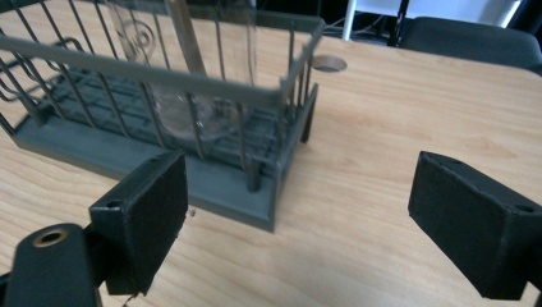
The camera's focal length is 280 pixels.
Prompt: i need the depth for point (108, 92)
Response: From where the picture was taken, point (108, 92) is about 15.7 cm away.

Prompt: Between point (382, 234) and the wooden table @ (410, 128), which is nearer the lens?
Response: Between the wooden table @ (410, 128) and point (382, 234), the lens is nearest to point (382, 234).

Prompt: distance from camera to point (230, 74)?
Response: Relative to the camera, point (230, 74) sits at a depth of 14.5 cm.

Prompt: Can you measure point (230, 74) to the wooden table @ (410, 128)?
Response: The 3D distance between point (230, 74) and the wooden table @ (410, 128) comes to 19.3 cm.

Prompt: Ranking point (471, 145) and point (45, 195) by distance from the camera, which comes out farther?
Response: Checking point (471, 145) against point (45, 195), the farther from the camera turns out to be point (471, 145).

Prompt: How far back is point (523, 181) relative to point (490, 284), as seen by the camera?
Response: With point (490, 284) set to zero depth, point (523, 181) sits at 15.1 cm.

